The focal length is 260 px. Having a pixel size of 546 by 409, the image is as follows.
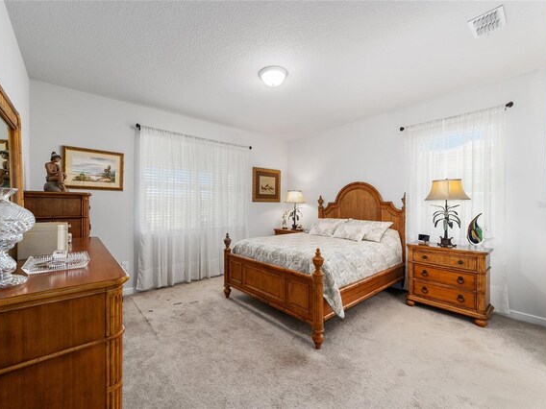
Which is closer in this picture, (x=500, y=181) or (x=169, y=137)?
(x=500, y=181)

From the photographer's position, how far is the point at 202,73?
270cm

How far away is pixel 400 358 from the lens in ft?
6.87

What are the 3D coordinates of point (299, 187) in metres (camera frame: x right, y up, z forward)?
(0.53, 0.34, 5.29)

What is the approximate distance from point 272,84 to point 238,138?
218cm

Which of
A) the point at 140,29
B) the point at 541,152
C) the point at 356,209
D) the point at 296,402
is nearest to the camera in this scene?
the point at 296,402

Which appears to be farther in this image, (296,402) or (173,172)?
(173,172)

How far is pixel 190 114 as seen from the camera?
13.0 ft

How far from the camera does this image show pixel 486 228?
119 inches

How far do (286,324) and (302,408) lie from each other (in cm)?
107

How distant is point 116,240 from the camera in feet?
11.1

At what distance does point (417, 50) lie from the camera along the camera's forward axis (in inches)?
91.4

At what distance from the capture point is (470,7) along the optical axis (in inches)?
72.7

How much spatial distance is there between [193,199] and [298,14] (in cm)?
293

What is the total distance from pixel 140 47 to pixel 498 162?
388cm

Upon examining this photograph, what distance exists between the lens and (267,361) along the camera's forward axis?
2.02m

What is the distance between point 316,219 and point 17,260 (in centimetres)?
421

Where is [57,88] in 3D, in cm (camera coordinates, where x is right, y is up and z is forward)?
(-258, 138, 297)

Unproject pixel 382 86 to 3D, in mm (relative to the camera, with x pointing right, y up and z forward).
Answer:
(1266, 1374, 3044)

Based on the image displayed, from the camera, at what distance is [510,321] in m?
2.78

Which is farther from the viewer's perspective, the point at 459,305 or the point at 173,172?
the point at 173,172

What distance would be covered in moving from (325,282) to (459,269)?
1.57 meters

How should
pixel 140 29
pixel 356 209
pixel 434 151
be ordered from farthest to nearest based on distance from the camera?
pixel 356 209 → pixel 434 151 → pixel 140 29
